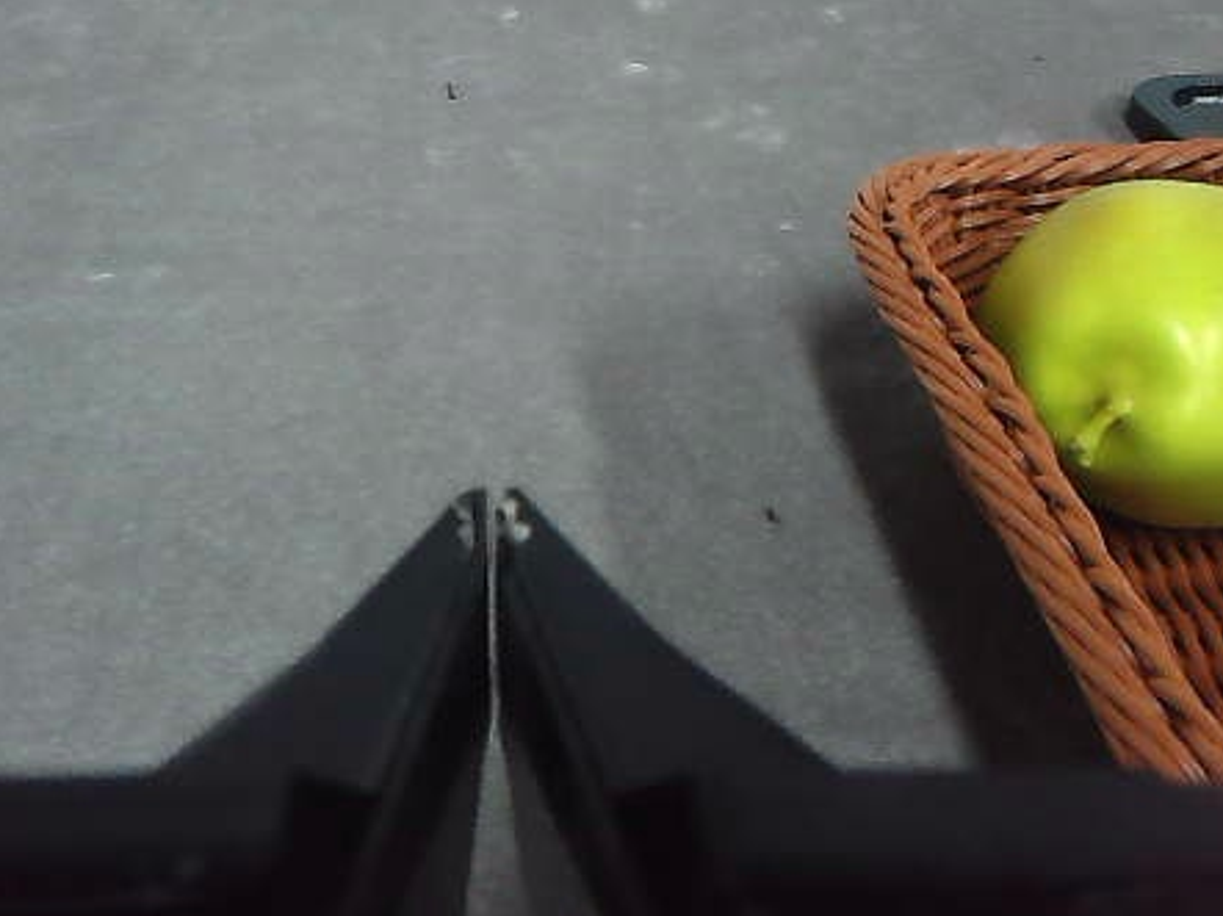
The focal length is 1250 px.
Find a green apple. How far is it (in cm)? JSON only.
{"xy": [1180, 350], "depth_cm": 22.9}
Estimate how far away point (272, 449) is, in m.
0.328
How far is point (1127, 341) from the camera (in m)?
0.234
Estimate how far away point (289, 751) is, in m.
0.081
